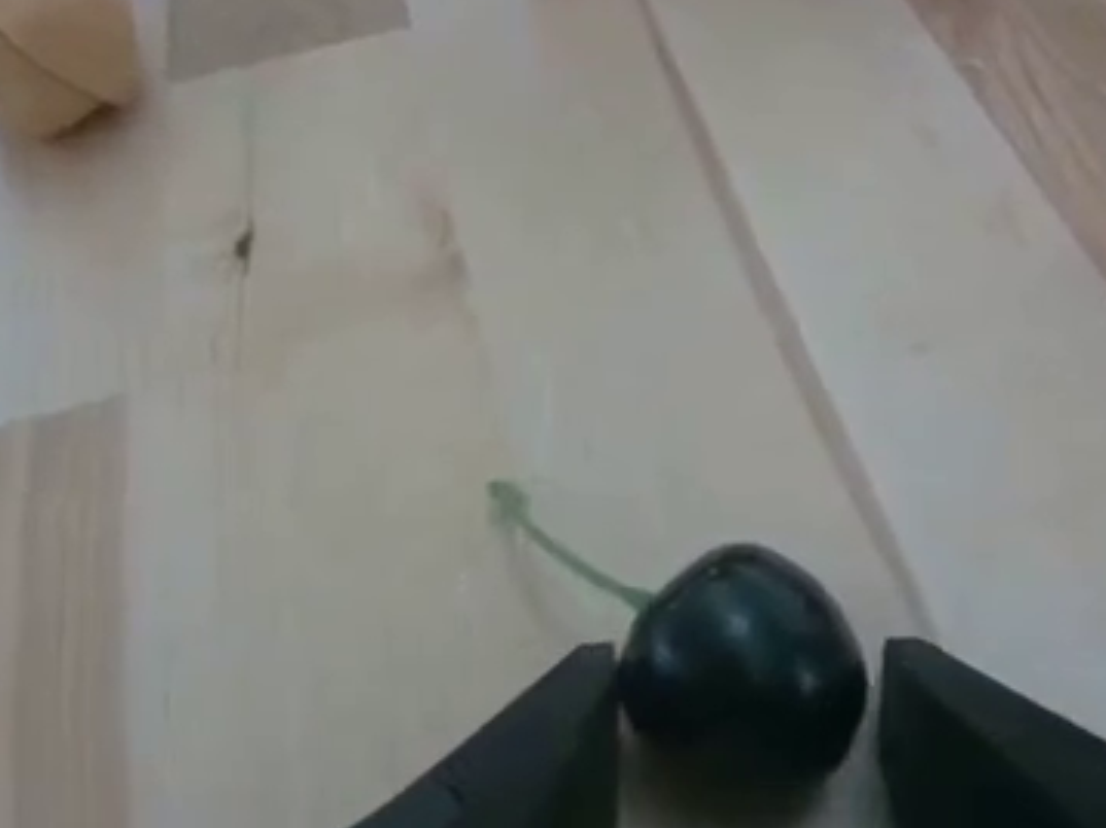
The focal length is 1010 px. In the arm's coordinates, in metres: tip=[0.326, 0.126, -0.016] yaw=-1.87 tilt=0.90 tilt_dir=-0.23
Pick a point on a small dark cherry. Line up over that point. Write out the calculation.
Small dark cherry: pixel (739, 656)
Where the gripper would land: (752, 678)
Gap right in the picture ≈ -0.001 m
Gap up in the picture ≈ -0.003 m
Picture right, in the arm's axes = (cos(yaw), sin(yaw)) = (cos(-1.87), sin(-1.87)) = (-0.295, -0.956)
Picture up, in the arm's axes = (-sin(yaw), cos(yaw)) = (0.956, -0.295)
Move = gap right × picture right + gap up × picture up = -0.001 × (-0.295, -0.956) + (-0.003) × (0.956, -0.295) = (-0.003, 0.002) m
New position = tip + move = (0.326, 0.126) + (-0.003, 0.002) = (0.323, 0.128) m
Distance to move = √((-0.003)² + 0.002²) = 0.004 m
Already lined up (within 0.02 m)? 0.004 < 0.02, so yes
